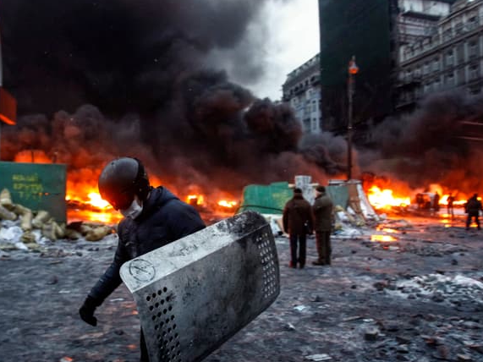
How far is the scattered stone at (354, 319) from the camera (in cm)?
405.9
